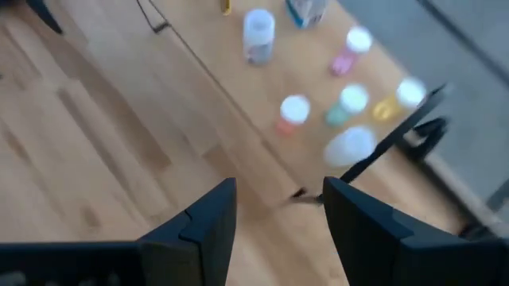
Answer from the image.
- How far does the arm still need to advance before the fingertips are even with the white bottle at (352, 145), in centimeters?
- roughly 13.2 cm
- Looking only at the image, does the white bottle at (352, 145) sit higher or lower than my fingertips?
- higher
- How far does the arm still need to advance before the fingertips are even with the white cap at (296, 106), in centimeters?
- roughly 14.6 cm
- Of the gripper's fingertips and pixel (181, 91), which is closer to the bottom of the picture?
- the gripper's fingertips
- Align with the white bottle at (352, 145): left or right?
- right
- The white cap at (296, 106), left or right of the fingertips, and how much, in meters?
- right by 0.023 m
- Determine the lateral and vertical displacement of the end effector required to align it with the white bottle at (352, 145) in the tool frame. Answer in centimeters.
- right by 7.7 cm / down by 3.2 cm
